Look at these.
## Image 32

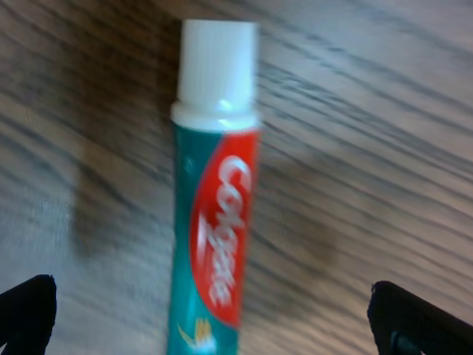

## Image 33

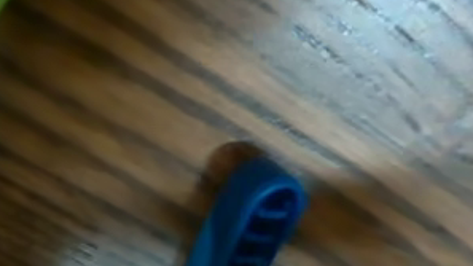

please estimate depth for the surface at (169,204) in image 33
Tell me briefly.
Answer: Looks like 8.8 cm.
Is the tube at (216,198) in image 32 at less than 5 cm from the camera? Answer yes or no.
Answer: No
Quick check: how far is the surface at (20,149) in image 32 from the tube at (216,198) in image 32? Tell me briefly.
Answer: roughly 6.1 cm
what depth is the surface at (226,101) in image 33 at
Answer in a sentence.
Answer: Its depth is about 8.3 cm.
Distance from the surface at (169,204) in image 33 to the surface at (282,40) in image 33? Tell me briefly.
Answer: Looks like 3.3 cm.
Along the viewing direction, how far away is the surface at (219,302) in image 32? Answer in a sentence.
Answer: It's about 9.4 cm away.
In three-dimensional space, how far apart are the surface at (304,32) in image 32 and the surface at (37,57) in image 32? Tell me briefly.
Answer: About 7.2 cm apart.
